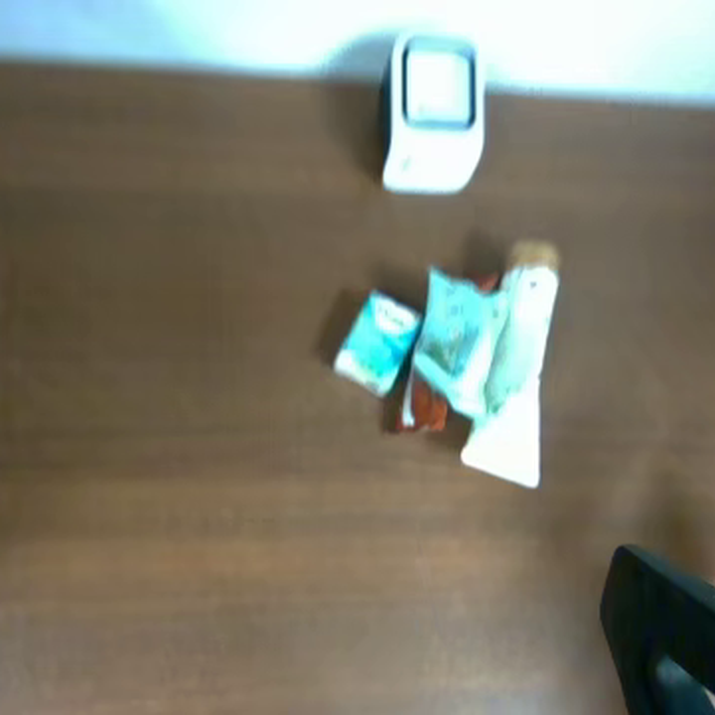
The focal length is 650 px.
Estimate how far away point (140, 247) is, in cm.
59.5
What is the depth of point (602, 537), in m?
0.555
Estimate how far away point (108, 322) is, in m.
0.566
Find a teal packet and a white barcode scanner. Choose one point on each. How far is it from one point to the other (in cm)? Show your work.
Teal packet: pixel (388, 326), depth ~ 56.5 cm
White barcode scanner: pixel (435, 76), depth ~ 60.2 cm
Offset in the image plane ~ 24.2 cm
Depth offset = 60.2 - 56.5 = 3.7 cm
Distance = sqrt(offset in the image plane**2 + depth offset**2) = sqrt(24.2**2 + 3.7**2) = 24.5 cm
